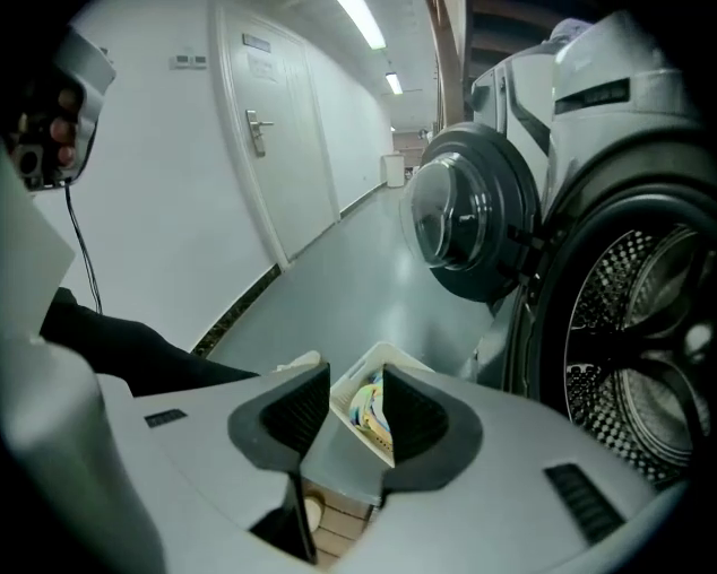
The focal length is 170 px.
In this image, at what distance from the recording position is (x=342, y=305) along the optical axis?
892mm

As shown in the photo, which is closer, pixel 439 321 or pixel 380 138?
pixel 439 321

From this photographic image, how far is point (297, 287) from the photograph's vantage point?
106.9 cm

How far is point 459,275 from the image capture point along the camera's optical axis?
44.8 cm

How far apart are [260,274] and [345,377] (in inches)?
37.06

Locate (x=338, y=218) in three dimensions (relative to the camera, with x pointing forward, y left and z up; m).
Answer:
(1.905, 0.232, 0.802)

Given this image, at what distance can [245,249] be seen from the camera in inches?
36.92

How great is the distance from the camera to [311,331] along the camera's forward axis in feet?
2.588

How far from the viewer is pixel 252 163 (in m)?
0.837

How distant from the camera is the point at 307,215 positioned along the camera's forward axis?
1430 mm

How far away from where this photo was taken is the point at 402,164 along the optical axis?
3.296 meters

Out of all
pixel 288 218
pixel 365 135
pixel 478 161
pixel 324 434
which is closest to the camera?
pixel 478 161

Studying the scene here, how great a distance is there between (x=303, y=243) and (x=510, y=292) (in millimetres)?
1462

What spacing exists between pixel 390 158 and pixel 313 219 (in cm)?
298.5

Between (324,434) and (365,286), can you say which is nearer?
(324,434)

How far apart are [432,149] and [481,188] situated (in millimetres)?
226

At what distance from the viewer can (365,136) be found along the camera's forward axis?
2.374m

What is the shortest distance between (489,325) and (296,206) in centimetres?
153.1

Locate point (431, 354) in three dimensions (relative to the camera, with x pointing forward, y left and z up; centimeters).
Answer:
(61.2, -28.3, -26.3)

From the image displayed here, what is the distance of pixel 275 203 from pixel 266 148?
407mm

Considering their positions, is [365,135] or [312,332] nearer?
[312,332]

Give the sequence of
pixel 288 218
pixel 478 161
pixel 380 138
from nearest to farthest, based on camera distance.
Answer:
pixel 478 161
pixel 288 218
pixel 380 138

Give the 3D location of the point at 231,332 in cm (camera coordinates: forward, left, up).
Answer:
(82.6, 72.3, -26.5)
